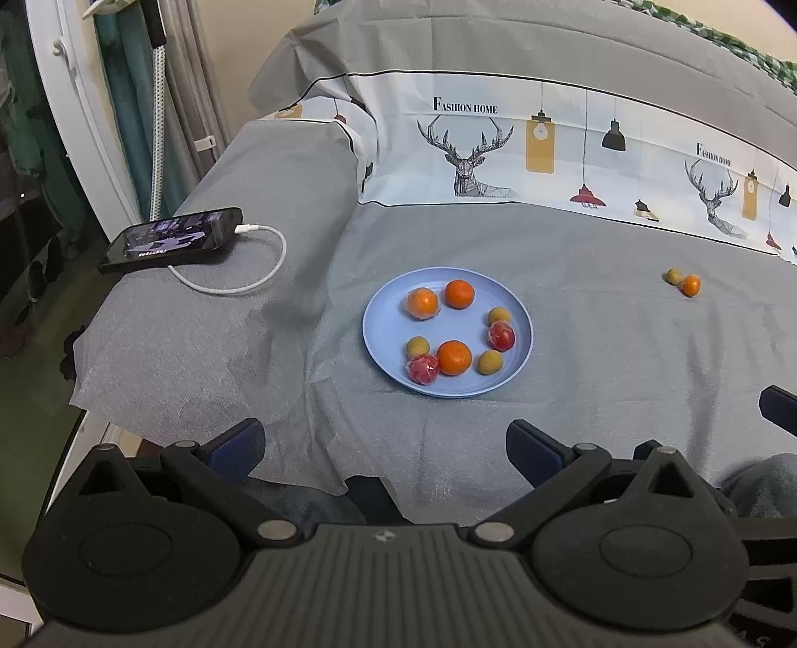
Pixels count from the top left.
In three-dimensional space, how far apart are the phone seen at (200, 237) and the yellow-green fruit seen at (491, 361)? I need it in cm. 32.3 cm
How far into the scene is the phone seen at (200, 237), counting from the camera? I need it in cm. 30.9 cm
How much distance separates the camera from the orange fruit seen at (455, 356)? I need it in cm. 38.6 cm
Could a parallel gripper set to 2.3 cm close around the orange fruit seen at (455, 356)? No
